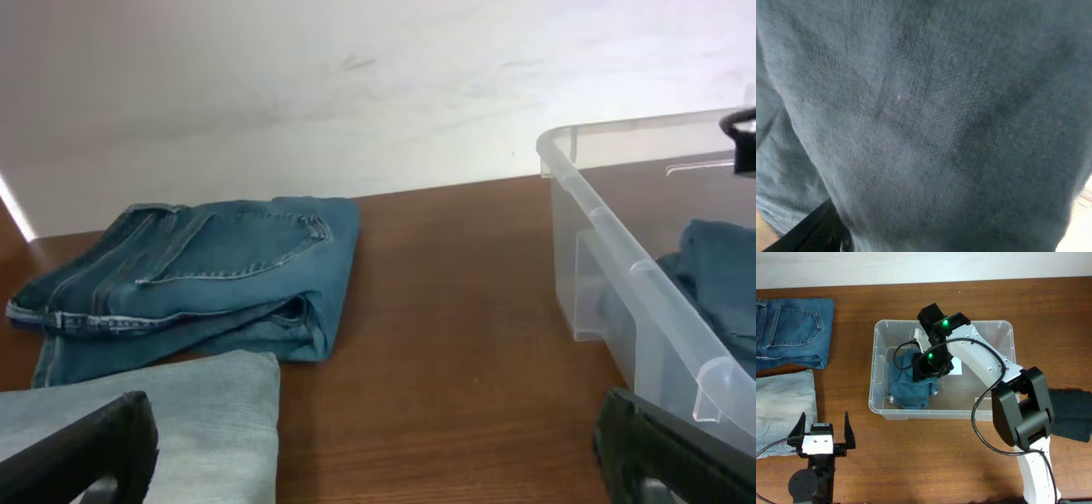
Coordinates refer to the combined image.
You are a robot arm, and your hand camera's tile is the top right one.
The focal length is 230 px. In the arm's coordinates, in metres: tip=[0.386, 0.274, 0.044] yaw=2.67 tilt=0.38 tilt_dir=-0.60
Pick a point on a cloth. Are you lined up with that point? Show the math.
Cloth: pixel (938, 105)
Spot straight below the gripper: (900, 197)
Gap right in the image ≈ 0.010 m
Gap up in the image ≈ 0.038 m
Image right, in the arm's axes = (cos(yaw), sin(yaw)) = (cos(2.67), sin(2.67)) = (-0.891, 0.454)
Image up, in the arm's axes = (-sin(yaw), cos(yaw)) = (-0.454, -0.891)
Move = gap right · image right + gap up · image up = 0.010 · (-0.891, 0.454) + 0.038 · (-0.454, -0.891) = (-0.026, -0.029) m
Target = tip + move = (0.386, 0.274) + (-0.026, -0.029) = (0.360, 0.245) m
Distance to move = √((-0.026)² + (-0.029)²) = 0.039 m
Lined up (within 0.02 m)? 0.039 ≥ 0.02, so no
